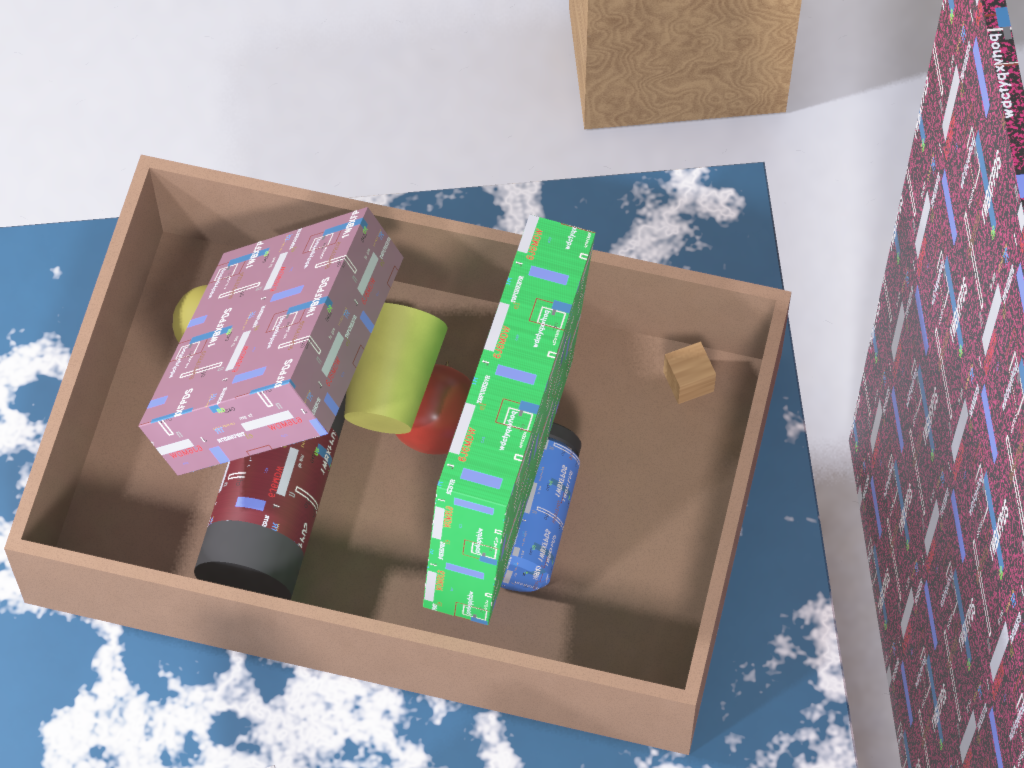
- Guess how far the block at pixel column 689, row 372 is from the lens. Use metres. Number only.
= 2.77
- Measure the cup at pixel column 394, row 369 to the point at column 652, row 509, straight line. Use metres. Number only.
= 0.28
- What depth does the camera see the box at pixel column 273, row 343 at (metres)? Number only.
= 2.57
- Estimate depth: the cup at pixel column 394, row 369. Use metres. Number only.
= 2.65
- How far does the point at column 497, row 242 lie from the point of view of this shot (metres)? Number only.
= 2.74
